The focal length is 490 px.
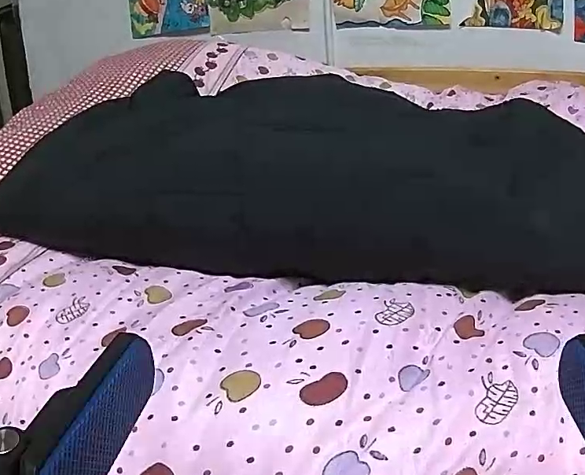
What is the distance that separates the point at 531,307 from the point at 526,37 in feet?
2.871

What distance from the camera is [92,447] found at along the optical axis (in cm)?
8.3

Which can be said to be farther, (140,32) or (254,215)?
(140,32)

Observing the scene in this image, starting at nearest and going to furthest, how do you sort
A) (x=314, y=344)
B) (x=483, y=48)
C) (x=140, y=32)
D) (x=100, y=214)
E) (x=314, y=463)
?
(x=314, y=463) < (x=314, y=344) < (x=100, y=214) < (x=483, y=48) < (x=140, y=32)

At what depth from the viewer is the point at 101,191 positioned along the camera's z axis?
0.335m

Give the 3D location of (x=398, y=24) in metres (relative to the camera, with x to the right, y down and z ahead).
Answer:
(0.224, -0.464, 0.971)

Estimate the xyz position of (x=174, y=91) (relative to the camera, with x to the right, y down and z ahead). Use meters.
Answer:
(-0.135, -0.161, 0.519)

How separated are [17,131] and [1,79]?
104.1 centimetres

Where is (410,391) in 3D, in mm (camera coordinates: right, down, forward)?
(50, 69, 203)

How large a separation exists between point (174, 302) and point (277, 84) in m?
0.249

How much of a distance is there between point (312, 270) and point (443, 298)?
0.269 ft

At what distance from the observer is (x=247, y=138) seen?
331mm

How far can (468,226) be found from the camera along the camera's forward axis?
26.8cm

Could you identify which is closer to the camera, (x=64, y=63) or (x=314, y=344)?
(x=314, y=344)

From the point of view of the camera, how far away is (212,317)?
10.58 inches

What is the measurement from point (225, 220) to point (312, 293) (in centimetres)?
7.1

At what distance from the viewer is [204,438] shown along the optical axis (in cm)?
19.5

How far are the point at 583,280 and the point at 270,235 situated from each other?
193 millimetres

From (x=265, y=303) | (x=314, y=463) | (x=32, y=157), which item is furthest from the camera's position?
(x=32, y=157)

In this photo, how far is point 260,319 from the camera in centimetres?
26.4

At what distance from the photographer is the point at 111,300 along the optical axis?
0.297 meters

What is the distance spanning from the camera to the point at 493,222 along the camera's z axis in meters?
0.266

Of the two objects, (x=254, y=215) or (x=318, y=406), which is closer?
(x=318, y=406)
